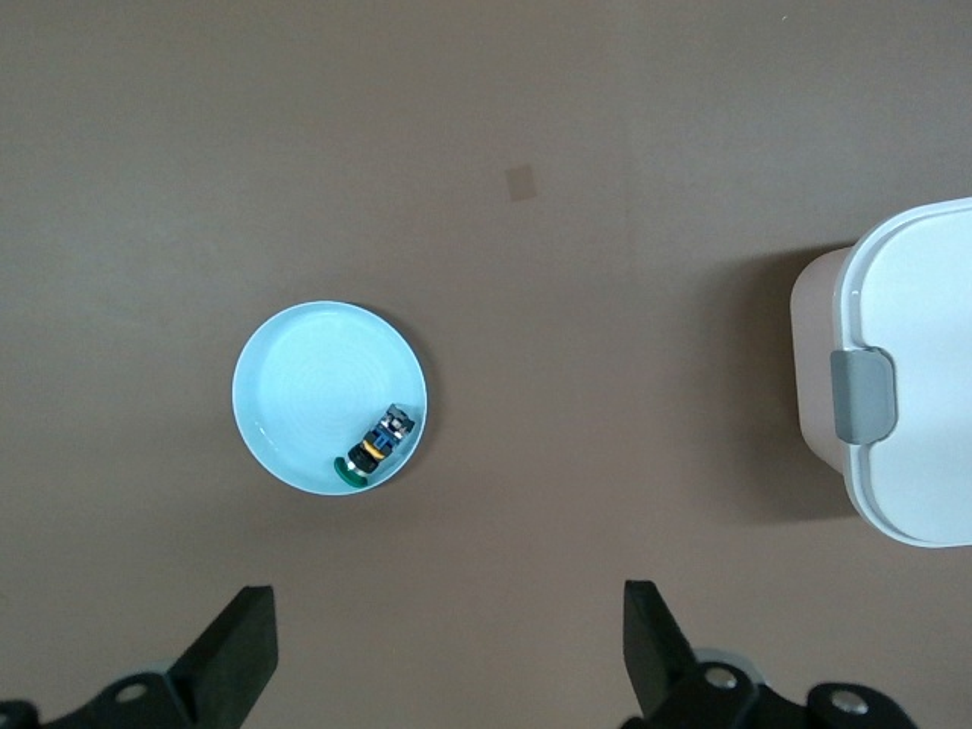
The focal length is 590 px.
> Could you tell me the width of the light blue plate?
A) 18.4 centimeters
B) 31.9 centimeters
A) 18.4 centimeters
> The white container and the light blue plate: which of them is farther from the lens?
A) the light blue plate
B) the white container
A) the light blue plate
